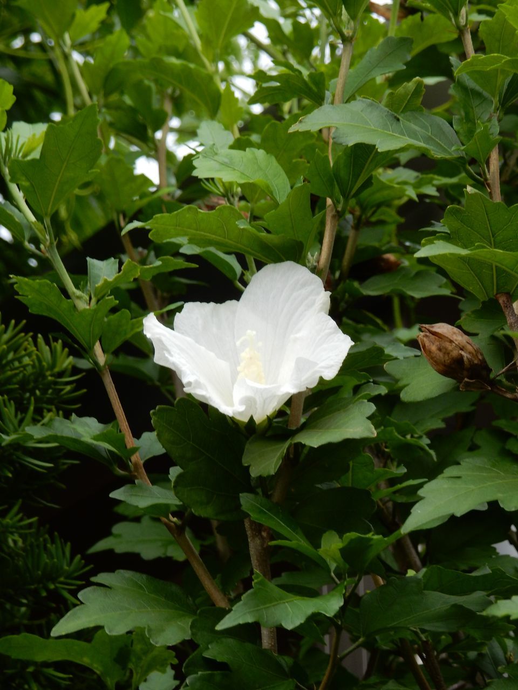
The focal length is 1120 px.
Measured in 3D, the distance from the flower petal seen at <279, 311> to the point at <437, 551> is fourteen centimetres.
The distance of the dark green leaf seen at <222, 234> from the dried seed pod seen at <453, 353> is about nine centimetres.
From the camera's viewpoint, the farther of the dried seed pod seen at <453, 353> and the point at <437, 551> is the point at <437, 551>.
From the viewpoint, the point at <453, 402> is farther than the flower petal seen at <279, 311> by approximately ten centimetres.
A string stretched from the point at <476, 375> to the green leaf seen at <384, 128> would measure nine centimetres.
